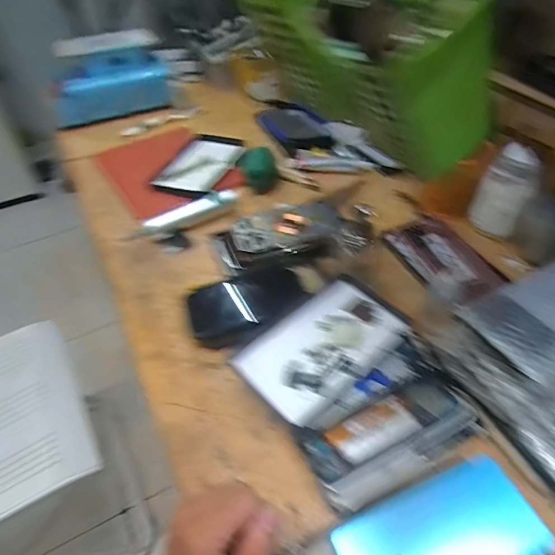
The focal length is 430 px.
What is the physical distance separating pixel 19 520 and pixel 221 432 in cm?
79.0

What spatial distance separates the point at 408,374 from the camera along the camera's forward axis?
0.43 meters

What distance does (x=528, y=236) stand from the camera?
1.862 ft

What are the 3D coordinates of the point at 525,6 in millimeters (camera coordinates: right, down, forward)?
(261, -286, 450)

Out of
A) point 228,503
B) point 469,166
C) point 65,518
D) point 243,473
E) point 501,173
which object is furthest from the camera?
point 65,518

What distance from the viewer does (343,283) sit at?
49.5 cm

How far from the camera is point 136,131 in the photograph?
0.82 m

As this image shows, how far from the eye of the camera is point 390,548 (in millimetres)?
343

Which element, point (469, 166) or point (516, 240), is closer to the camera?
point (516, 240)

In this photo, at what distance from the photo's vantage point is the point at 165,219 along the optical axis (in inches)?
24.24

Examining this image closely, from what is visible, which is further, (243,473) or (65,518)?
(65,518)

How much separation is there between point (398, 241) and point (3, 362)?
73.0 centimetres

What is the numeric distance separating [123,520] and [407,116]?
1.07 meters

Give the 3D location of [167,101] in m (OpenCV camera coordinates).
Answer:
(-0.235, -0.374, 0.906)

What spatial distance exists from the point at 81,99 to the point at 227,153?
26.3 cm

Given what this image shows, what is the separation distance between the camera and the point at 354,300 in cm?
49.4

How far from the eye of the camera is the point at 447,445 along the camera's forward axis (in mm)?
406

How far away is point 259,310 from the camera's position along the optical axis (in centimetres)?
60.5

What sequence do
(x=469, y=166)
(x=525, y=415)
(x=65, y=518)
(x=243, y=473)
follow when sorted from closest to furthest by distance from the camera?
(x=525, y=415)
(x=243, y=473)
(x=469, y=166)
(x=65, y=518)

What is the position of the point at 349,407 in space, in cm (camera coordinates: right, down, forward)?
(6.9, 12.4, 40.7)

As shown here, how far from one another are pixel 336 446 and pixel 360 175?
18.79 inches

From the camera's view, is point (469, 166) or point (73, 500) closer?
point (469, 166)

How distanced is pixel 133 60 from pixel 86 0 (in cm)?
40.3
